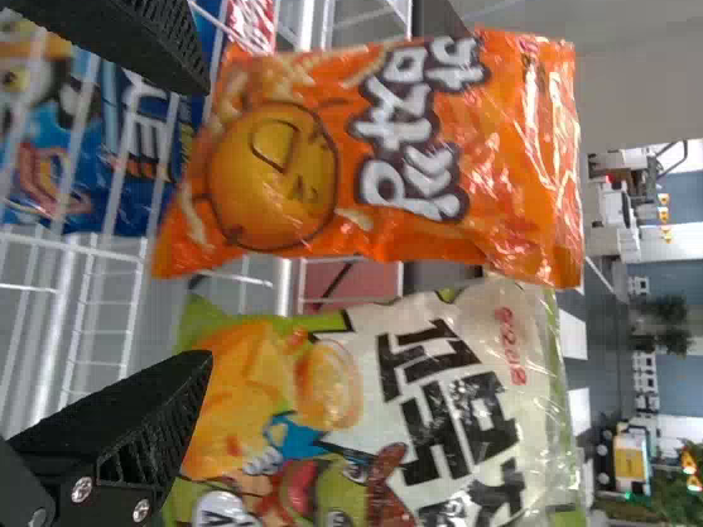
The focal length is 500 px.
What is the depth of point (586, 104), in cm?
167.0
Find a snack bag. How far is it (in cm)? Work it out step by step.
Pixel: (417, 148)
Endpoints: (194, 150), (577, 159)
Size in the image = √((577 - 194)² + (159 - 150)²) = 383 px
Real size ≈ 20.6 cm
Distance from the camera = focal length × real size / size in the image = 500 × 20.6 / 383 = 26.9 cm
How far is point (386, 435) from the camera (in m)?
0.23
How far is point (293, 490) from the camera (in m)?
0.22
